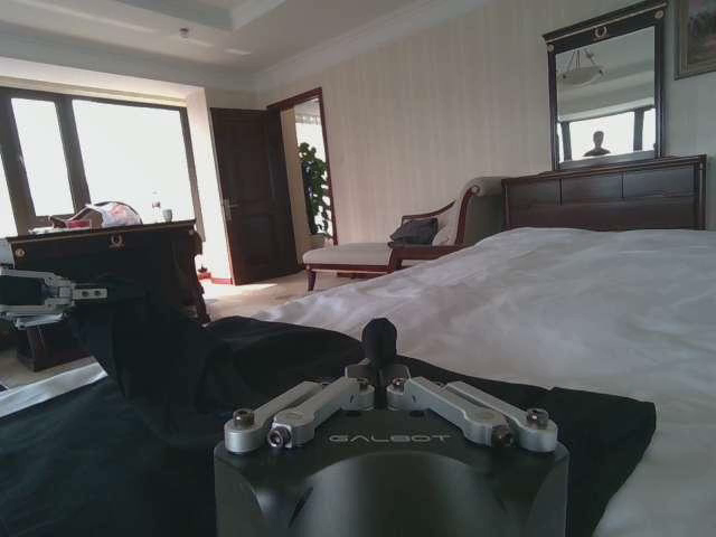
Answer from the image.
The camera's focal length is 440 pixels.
The range from the camera to the spot at [503, 95] is three hundred fifty-three centimetres.
The distance between the lens and the spot at [140, 493] is twenty-nine centimetres.
The spot at [258, 245] sits five hundred twenty-eight centimetres from the camera.
